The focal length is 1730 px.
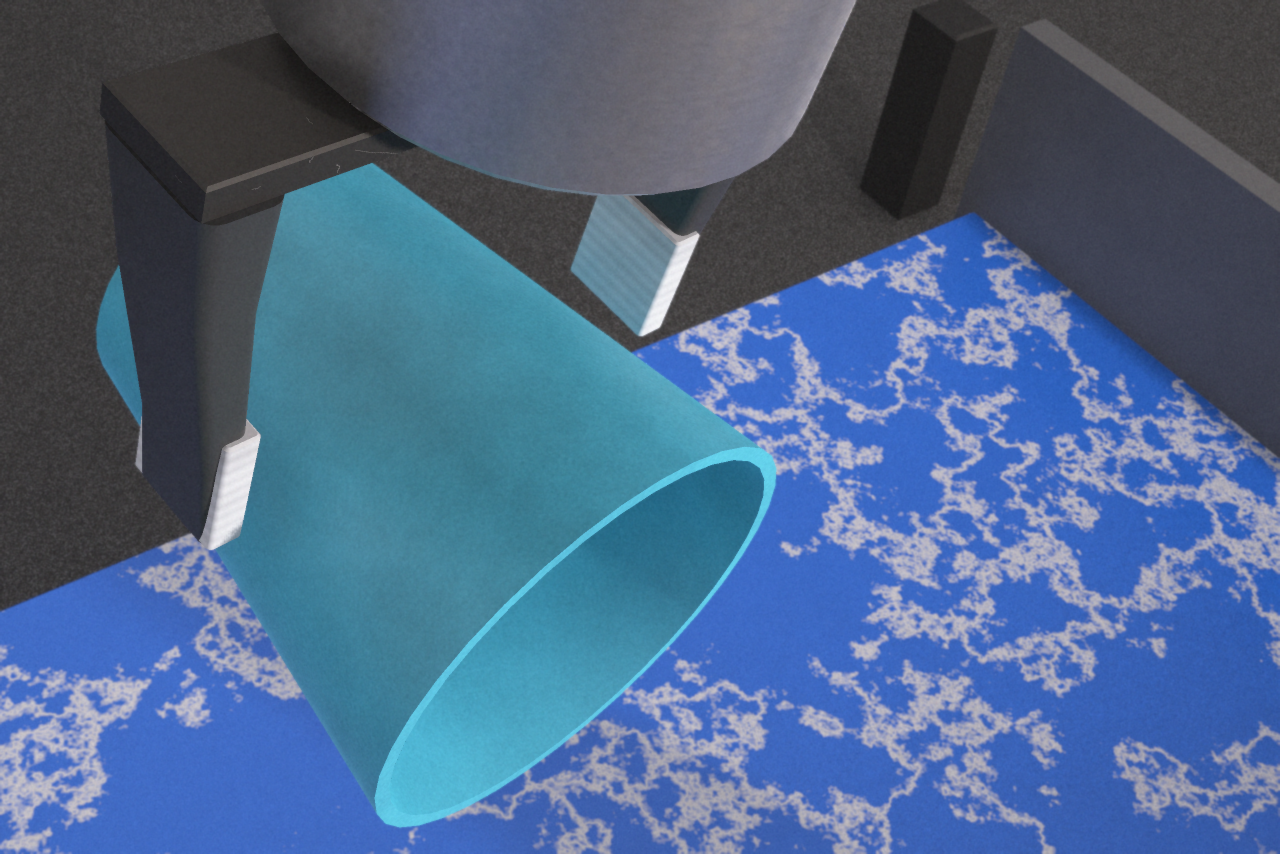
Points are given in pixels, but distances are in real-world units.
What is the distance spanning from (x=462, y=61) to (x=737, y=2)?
0.034 metres

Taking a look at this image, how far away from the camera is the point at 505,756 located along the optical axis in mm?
331

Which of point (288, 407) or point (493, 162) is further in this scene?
point (288, 407)

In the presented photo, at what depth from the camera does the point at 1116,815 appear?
2.393 feet

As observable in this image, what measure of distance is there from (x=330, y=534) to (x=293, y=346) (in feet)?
0.110

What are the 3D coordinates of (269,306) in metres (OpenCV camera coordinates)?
(-0.062, -0.020, 0.291)

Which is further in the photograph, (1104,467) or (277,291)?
(1104,467)

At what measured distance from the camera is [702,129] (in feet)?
0.722

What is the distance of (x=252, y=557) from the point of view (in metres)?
0.290

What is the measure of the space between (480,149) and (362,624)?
0.088 metres

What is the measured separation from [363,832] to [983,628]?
0.298 meters

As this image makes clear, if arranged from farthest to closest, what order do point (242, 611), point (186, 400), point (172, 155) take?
1. point (242, 611)
2. point (186, 400)
3. point (172, 155)

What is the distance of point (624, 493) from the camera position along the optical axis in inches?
10.48

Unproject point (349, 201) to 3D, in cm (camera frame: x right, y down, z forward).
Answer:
(-5.1, -4.0, 30.6)

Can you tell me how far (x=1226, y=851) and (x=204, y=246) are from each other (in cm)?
62.5

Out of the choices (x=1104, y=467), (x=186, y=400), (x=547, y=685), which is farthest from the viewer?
(x=1104, y=467)

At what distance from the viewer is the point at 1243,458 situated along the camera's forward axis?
2.957 feet

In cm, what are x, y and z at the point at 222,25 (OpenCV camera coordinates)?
(-51.2, -49.3, 212.5)

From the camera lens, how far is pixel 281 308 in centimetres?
29.1

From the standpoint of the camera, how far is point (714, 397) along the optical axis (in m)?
0.874

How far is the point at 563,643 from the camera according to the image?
34.4cm

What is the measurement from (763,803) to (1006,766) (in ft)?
0.364

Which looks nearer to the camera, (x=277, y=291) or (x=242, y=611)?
(x=277, y=291)
